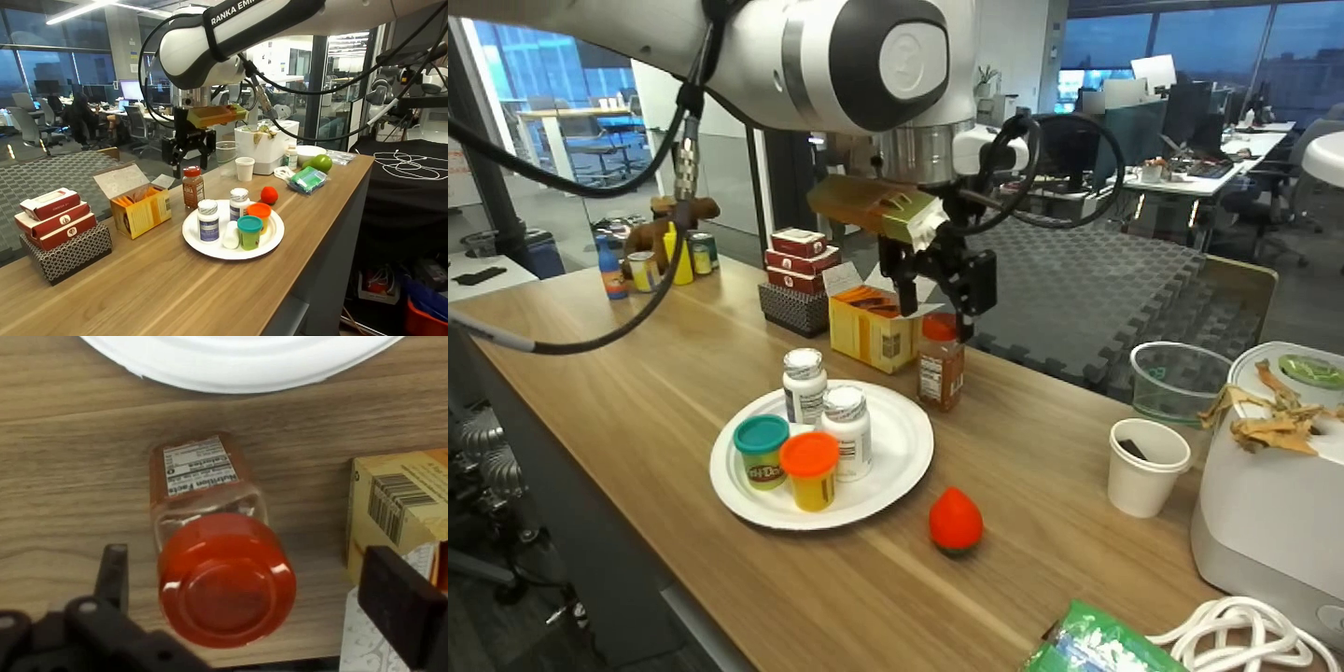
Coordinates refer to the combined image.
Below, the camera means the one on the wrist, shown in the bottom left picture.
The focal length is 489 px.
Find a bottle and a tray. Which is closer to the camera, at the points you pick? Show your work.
Bottle: at (226, 582), depth ≈ 14.7 cm
Tray: at (232, 369), depth ≈ 21.0 cm
Depths: 14.7 < 21.0
Closer: bottle
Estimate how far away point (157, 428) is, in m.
0.239
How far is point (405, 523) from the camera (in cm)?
19.9
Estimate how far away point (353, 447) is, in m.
0.245
